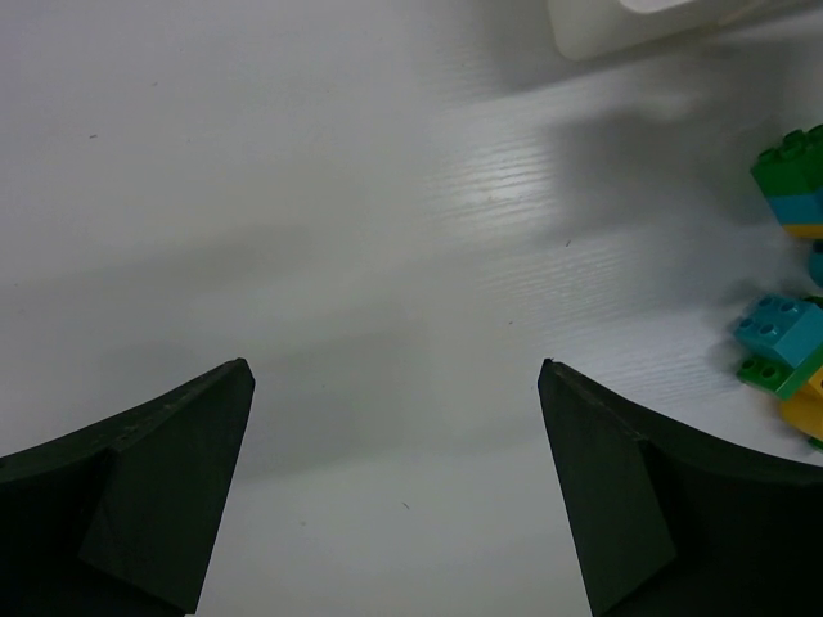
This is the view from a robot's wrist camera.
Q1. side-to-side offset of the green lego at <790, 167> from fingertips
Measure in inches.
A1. 7.8 inches to the right

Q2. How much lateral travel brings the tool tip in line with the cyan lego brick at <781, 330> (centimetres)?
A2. 20.2 centimetres to the right

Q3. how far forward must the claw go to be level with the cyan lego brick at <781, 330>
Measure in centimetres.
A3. 7.9 centimetres

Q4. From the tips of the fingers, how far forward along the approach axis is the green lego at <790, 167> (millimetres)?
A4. 135 millimetres

